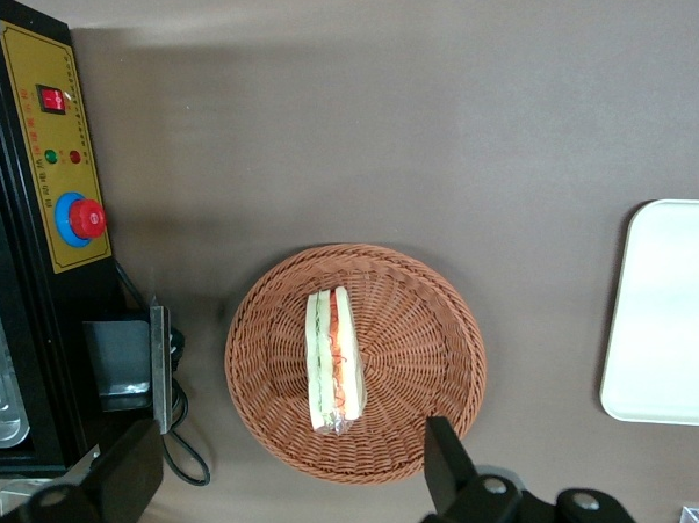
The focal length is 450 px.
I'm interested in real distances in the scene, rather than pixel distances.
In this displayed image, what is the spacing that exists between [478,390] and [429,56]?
1.201 ft

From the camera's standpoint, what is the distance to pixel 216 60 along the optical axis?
501 millimetres

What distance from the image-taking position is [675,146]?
47.8 centimetres

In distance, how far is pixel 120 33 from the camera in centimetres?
50.3

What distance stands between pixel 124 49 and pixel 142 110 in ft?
0.218

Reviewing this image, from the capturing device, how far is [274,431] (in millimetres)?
545

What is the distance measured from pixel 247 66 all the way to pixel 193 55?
0.062m

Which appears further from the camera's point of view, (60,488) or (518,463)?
(518,463)

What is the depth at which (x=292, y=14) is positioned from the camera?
48.5cm

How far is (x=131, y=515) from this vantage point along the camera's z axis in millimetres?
117

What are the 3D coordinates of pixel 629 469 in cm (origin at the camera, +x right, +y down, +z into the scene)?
(35.5, 26.3, 55.7)

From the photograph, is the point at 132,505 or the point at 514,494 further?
the point at 132,505

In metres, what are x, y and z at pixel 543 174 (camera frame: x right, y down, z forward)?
(0.214, -0.096, 0.495)

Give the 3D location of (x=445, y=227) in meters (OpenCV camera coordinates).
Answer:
(0.110, -0.038, 0.517)

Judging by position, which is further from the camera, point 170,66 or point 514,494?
point 170,66

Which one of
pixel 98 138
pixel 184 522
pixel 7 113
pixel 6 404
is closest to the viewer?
pixel 7 113

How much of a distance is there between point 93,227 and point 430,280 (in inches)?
14.58

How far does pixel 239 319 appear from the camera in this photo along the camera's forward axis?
0.503m

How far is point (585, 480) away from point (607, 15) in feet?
1.784

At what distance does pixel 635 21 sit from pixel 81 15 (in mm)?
586

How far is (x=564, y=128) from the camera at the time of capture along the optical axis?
0.483m

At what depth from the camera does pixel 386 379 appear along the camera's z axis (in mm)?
547

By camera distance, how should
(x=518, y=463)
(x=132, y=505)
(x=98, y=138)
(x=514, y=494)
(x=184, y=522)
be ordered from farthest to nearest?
(x=184, y=522) > (x=518, y=463) > (x=98, y=138) > (x=132, y=505) > (x=514, y=494)
